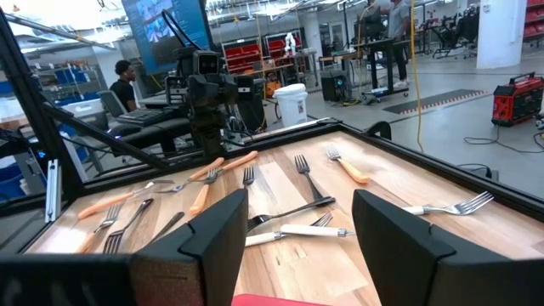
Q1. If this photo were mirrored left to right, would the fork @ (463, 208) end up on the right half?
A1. No

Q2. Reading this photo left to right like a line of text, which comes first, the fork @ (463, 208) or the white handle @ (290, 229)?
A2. The white handle

